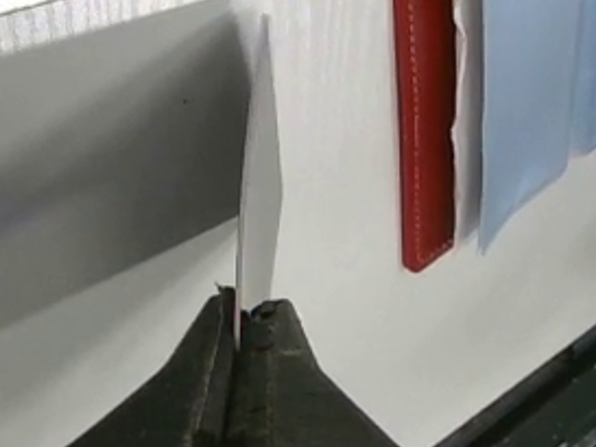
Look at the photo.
**the depth at the surface at (453, 332)? Round it.**
12 inches

**What is the depth value of the surface at (138, 271)? Round it.**
8 inches

**How far away from the viewer does the surface at (210, 275) sit? Round it.**
8 inches

**Distance of the surface at (394, 121) from the lens? Round it.**
9 inches

